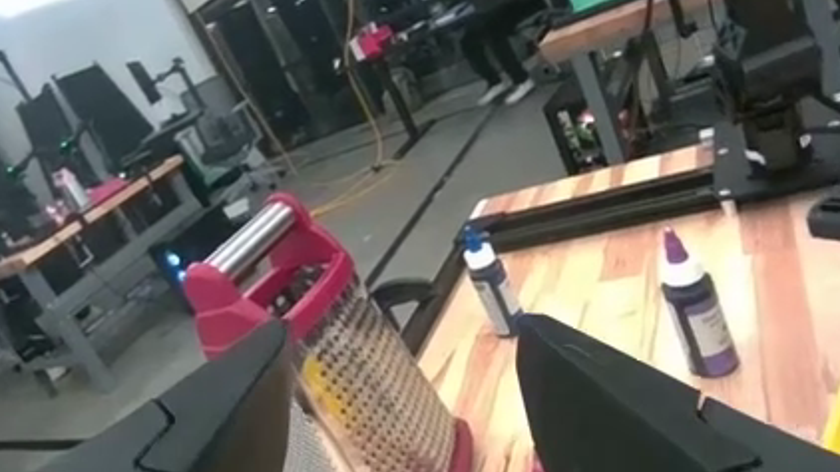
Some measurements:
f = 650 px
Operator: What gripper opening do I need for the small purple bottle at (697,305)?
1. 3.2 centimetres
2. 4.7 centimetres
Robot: 1
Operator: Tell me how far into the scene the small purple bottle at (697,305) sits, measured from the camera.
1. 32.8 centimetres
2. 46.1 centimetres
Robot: 2
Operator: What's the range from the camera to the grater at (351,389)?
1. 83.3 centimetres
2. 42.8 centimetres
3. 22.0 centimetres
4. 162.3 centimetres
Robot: 2
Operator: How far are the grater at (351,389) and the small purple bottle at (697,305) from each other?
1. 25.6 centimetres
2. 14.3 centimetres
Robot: 1
